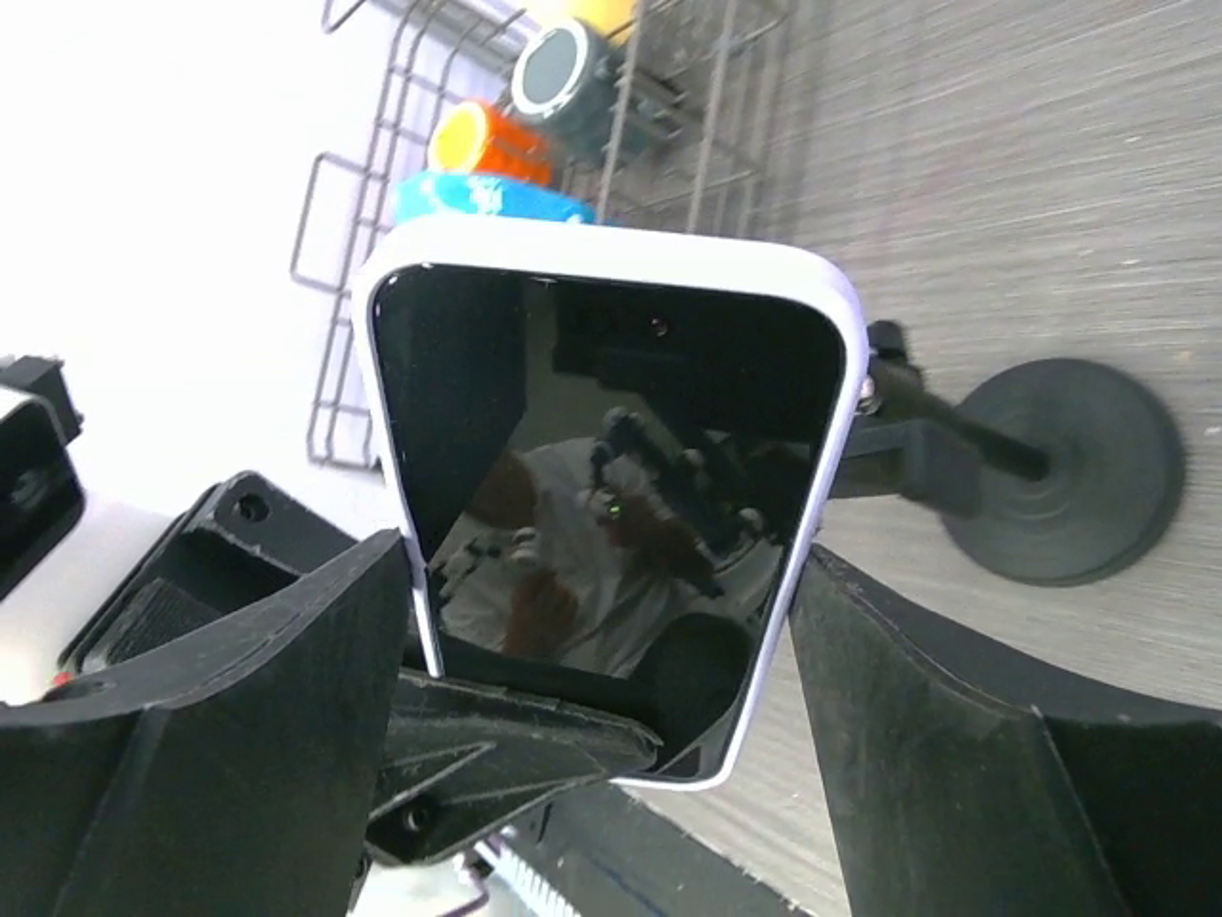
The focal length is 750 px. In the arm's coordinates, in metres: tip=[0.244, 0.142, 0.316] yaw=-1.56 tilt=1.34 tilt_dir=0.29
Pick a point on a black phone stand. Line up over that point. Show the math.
Black phone stand: pixel (1060, 469)
Spot straight below the gripper: (599, 548)
Gap right in the picture ≈ -0.001 m
Gap up in the picture ≈ 0.081 m
Picture right, in the arm's axes = (cos(yaw), sin(yaw)) = (cos(-1.56), sin(-1.56)) = (0.011, -1.000)
Picture up, in the arm's axes = (-sin(yaw), cos(yaw)) = (1.000, 0.011)
Move = gap right × picture right + gap up × picture up = -0.001 × (0.011, -1.000) + 0.081 × (1.000, 0.011) = (0.081, 0.002) m
Goal = tip + move = (0.244, 0.142) + (0.081, 0.002) = (0.325, 0.144) m
Distance to move = √(0.081² + 0.002²) = 0.081 m
Lined up to begin with (within 0.02 m)? 0.081 ≥ 0.02, so no
